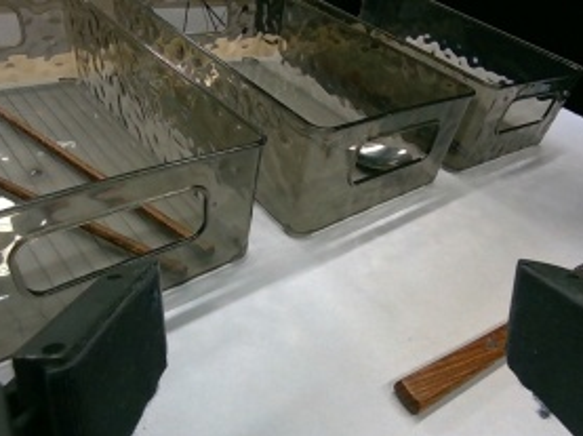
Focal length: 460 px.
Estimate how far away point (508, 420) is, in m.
0.21
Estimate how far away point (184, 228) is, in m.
0.27
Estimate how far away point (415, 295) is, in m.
0.27
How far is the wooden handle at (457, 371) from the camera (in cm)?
20.3
